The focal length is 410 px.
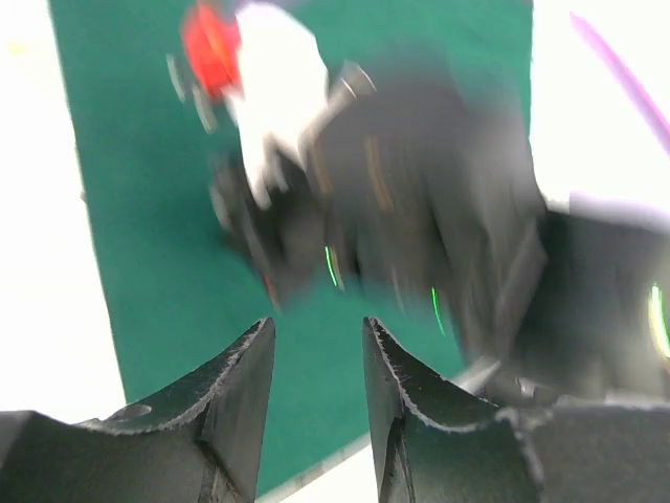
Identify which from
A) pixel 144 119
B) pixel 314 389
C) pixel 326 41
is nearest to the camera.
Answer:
pixel 144 119

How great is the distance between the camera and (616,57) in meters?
0.650

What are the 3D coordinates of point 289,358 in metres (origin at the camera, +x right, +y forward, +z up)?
(-0.049, 0.381, -0.097)

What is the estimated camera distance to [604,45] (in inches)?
25.92

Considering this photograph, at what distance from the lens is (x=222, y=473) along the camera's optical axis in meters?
0.075

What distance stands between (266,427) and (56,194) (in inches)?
10.11

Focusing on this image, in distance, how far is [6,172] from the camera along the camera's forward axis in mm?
238

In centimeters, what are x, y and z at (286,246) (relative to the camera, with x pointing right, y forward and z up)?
(-3.0, 22.0, 0.4)

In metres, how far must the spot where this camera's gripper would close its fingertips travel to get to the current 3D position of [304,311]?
0.238

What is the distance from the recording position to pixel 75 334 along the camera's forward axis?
27.1cm

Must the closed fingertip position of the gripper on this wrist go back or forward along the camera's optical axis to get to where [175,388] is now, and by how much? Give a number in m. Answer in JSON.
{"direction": "back", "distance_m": 0.063}

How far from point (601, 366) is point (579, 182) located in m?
0.683

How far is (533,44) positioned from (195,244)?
54.7 cm

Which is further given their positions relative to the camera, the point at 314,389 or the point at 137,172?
the point at 314,389

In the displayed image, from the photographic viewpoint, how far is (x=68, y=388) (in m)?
0.272

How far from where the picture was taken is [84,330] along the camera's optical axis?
27.3 cm

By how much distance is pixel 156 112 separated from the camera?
28.2 cm

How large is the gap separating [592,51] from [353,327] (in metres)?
0.627

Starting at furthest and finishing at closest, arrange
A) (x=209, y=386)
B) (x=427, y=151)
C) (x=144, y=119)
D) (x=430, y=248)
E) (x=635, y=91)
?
(x=635, y=91) → (x=144, y=119) → (x=430, y=248) → (x=427, y=151) → (x=209, y=386)

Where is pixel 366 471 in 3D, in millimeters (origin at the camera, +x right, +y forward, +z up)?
(29, 475, -253)

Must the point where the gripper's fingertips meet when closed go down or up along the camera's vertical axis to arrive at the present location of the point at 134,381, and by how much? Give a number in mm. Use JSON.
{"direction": "down", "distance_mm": 69}

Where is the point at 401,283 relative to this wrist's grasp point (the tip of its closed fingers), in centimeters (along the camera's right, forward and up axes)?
(3.1, 1.0, 1.3)

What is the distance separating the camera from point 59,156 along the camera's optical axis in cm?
25.2

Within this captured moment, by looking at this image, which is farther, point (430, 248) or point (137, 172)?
point (137, 172)

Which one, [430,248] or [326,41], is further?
[326,41]

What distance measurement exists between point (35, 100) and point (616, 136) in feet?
2.535

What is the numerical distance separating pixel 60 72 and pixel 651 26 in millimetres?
773
